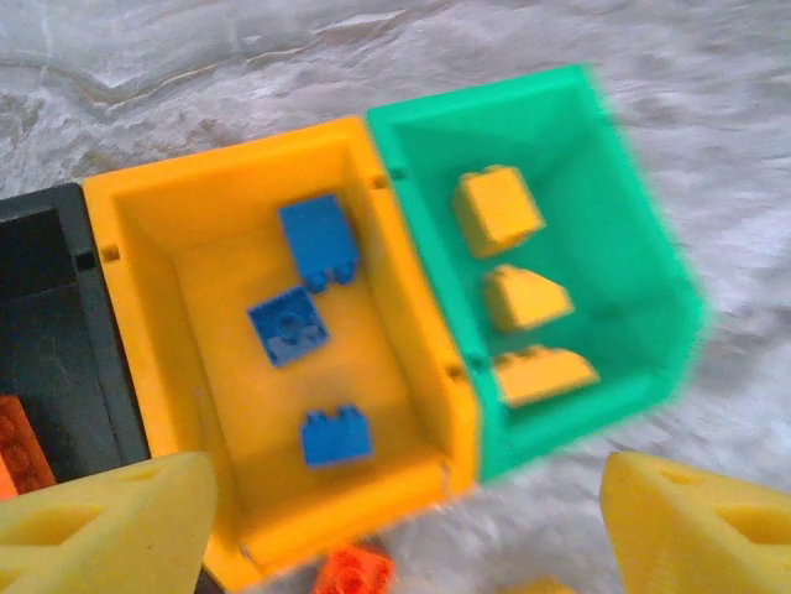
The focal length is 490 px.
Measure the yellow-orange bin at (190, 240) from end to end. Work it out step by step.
True size ≈ 18.1 cm
Edges: (203, 154), (359, 535)
Size in pixels = √((359 − 203)² + (535 − 154)²) = 412 px
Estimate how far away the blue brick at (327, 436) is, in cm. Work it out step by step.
True size ≈ 3.1 cm
Edges: (302, 441), (368, 429)
Size in pixels = √((368 − 302)² + (441 − 429)²) = 67 px
Distance from the camera = focal length × true size ÷ size in pixels = 490 × 3.1 ÷ 67 = 22.7 cm
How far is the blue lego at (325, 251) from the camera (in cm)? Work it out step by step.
True size ≈ 4.5 cm
Edges: (308, 200), (335, 281)
Size in pixels = √((335 − 308)² + (281 − 200)²) = 85 px
Distance from the camera = focal length × true size ÷ size in pixels = 490 × 4.5 ÷ 85 = 25.9 cm
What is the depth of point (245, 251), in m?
0.272
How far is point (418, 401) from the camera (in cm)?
25.2
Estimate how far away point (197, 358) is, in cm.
24.6
